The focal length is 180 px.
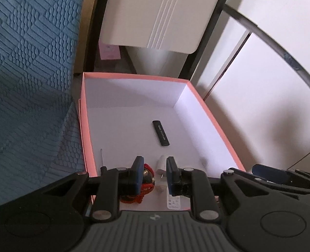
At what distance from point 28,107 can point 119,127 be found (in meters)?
0.26

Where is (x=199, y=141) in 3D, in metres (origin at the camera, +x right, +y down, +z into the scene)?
(0.125, 0.045, 0.511)

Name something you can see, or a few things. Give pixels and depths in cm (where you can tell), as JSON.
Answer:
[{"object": "black stick", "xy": [160, 133], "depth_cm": 51.2}, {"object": "screwdriver", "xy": [102, 159], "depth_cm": 41.3}, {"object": "pink-rimmed white box", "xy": [214, 125], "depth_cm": 45.2}, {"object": "blue textured chair", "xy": [11, 75], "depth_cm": 33.0}, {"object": "white plug", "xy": [162, 164]}, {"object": "red knotted ornament", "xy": [147, 180]}]

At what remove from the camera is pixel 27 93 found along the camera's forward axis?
0.38 m

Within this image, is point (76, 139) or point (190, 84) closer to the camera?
point (76, 139)

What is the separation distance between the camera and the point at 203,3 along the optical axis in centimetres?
40.7

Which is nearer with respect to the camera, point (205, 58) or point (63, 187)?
point (63, 187)

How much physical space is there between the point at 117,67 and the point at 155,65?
1.236 ft

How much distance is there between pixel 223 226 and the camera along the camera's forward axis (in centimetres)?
5.5

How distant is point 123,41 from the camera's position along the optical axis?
0.41 meters

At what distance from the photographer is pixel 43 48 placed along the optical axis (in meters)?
0.33

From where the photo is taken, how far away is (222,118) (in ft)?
1.96

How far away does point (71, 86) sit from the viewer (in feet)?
1.44

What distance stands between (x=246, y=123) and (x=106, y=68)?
1021mm

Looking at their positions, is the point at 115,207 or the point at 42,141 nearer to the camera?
the point at 115,207

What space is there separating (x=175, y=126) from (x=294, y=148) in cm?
36.0

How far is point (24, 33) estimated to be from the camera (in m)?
0.28

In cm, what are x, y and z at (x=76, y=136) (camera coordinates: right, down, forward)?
(-19.6, 2.6, 43.1)
